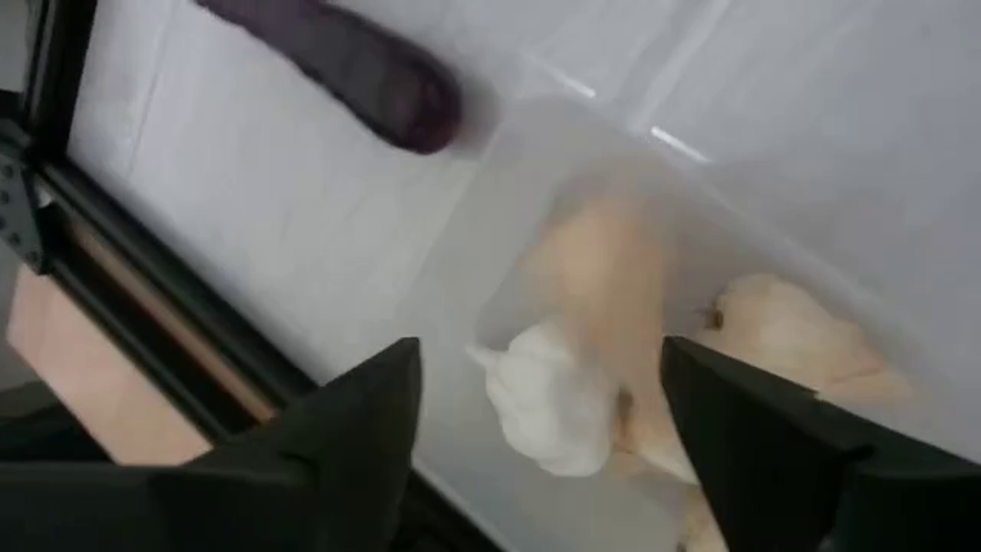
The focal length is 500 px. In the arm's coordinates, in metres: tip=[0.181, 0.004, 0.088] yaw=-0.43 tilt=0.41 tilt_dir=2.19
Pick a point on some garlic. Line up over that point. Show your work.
Garlic: pixel (554, 396)
Going straight down, the gripper lands at: (608, 291)
Gap right in the image ≈ -0.009 m
Gap up in the image ≈ -0.027 m
Image right, in the arm's axes = (cos(yaw), sin(yaw)) = (cos(-0.43), sin(-0.43)) = (0.909, -0.417)
Image up, in the arm's axes = (-sin(yaw), cos(yaw)) = (0.417, 0.909)
Move = gap right * image right + gap up * image up = -0.009 * (0.909, -0.417) + (-0.027) * (0.417, 0.909) = (-0.019, -0.021) m
Target = tip + move = (0.181, 0.004) + (-0.019, -0.021) = (0.162, -0.017) m
Distance to move = sqrt((-0.019)^2 + (-0.021)^2) = 0.028 m
Lined up before moving (within 0.02 m)? 0.028 >= 0.02, so no
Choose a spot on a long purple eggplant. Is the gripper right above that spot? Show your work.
Long purple eggplant: pixel (379, 74)
Going straight down, the gripper lands at: (608, 291)
Gap right in the image ≈ -0.076 m
Gap up in the image ≈ 0.083 m
Image right, in the arm's axes = (cos(yaw), sin(yaw)) = (cos(-0.43), sin(-0.43)) = (0.909, -0.417)
Image up, in the arm's axes = (-sin(yaw), cos(yaw)) = (0.417, 0.909)
Move = gap right * image right + gap up * image up = -0.076 * (0.909, -0.417) + 0.083 * (0.417, 0.909) = (-0.034, 0.107) m
Target = tip + move = (0.181, 0.004) + (-0.034, 0.107) = (0.147, 0.111) m
Distance to move = sqrt((-0.034)^2 + 0.107^2) = 0.112 m
Lined up (within 0.02 m)? 0.112 >= 0.02, so no
